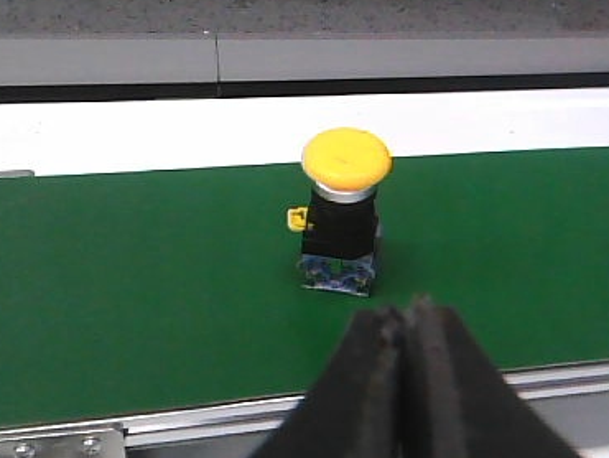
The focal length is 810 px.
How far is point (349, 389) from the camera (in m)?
0.090
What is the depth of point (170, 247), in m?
0.389
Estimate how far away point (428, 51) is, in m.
0.615
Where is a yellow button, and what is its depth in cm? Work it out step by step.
Position in the image: (343, 158)
Opposite edges: (302, 159), (390, 159)
Size in pixels = 390 - 302 = 88 px
Physical size ≈ 3.8 cm
Distance = focal length * physical size / size in pixels = 810 * 3.8 / 88 = 35.0 cm
